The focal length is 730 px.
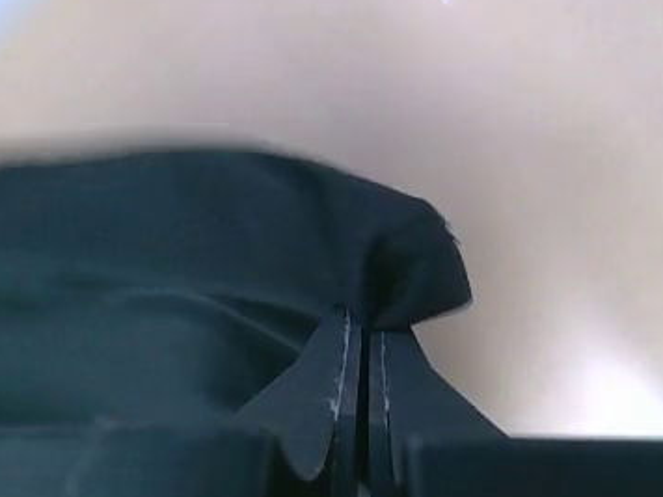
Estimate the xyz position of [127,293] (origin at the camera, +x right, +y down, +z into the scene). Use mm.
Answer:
(-88, 19, 323)

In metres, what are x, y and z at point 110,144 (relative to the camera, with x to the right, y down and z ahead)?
(-0.132, -0.063, 0.447)

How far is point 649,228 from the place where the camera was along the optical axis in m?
0.31

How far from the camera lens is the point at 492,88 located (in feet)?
1.11

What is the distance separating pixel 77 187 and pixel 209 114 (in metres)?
0.10

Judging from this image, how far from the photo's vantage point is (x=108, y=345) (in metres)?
0.33

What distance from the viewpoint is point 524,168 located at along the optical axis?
0.33 metres

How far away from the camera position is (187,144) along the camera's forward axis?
41.8 cm

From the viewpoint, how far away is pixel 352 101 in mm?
372

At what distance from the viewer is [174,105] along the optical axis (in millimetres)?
424

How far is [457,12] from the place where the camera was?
0.34 metres

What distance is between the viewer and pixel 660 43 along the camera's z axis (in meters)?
0.30

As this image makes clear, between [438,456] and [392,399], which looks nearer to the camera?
[438,456]

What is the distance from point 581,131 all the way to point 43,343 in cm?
26.3

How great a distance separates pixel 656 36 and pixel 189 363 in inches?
9.61

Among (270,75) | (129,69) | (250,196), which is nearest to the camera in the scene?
(250,196)

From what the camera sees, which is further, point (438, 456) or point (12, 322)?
point (12, 322)

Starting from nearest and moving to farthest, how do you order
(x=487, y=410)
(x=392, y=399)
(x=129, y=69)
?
(x=392, y=399) → (x=487, y=410) → (x=129, y=69)

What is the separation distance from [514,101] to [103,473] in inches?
12.77

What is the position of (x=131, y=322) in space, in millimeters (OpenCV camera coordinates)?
(-86, 32, 322)

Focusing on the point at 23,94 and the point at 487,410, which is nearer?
the point at 487,410

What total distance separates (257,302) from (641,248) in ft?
0.55

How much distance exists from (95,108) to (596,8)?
295 millimetres
